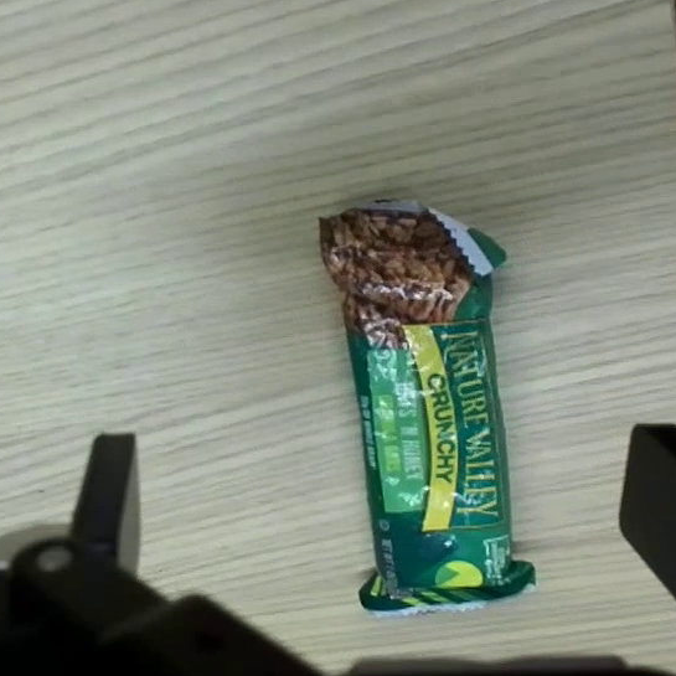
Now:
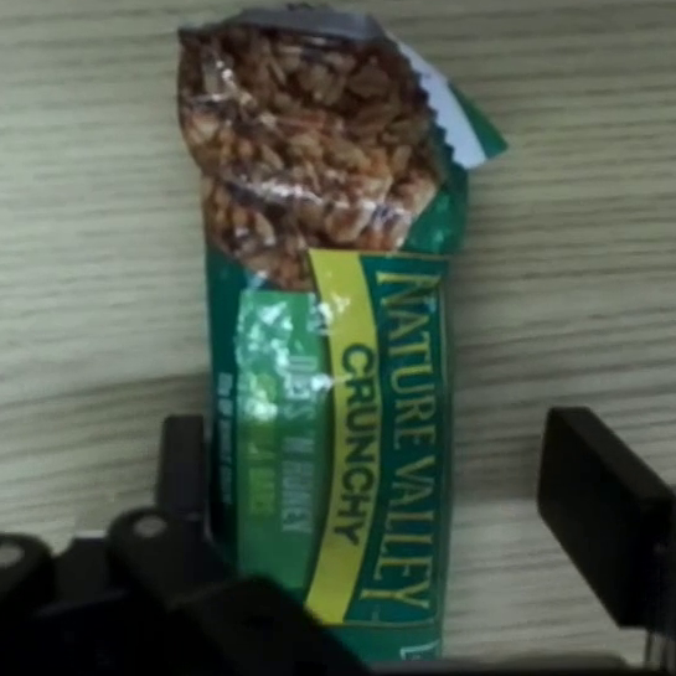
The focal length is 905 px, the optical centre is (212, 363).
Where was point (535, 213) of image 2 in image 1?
[543, 277]
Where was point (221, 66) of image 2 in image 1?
[343, 229]
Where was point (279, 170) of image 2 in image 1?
[381, 283]
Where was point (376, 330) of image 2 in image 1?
[444, 365]
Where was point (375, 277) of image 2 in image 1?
[440, 337]
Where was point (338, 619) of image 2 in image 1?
[445, 526]
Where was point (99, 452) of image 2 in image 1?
[296, 444]
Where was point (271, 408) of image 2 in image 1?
[391, 412]
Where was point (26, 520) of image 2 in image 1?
[260, 486]
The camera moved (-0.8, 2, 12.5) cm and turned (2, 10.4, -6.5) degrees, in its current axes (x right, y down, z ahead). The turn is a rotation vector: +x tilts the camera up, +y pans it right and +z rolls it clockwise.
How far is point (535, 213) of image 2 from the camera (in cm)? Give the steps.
Match in image 1: (543, 277)
Lens distortion: small
With the camera's turn undone = (543, 277) rotated by (-2, -10.4, 6.5) degrees = (372, 339)
Disparity in x = 372 − 535 = -163 px
Pixels from centre = 372 − 212 = 160 px
Depth = (focal length × move right − pixels from centre × move ahead) ÷ disparity = (905 × (-0.8) − 160 × 12.5) ÷ (-163) = (-724 − 2000) ÷ (-163) = -2724 ÷ (-163) = 16.7 cm
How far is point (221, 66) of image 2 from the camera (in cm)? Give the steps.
Match in image 1: (343, 229)
Lens distortion: small
With the camera's turn undone = (343, 229) rotated by (-2, -10.4, 6.5) degrees = (190, 269)
Disparity in y = 269 − 66 = 203 px
Pixels from centre = 269 − 363 = -94 px
Depth = (focal length × move down − pixels from centre × move ahead) ÷ disparity = (905 × 2 − (-94) × 12.5) ÷ 203 = (1810 − (-1175)) ÷ 203 = 2985 ÷ 203 = 14.7 cm
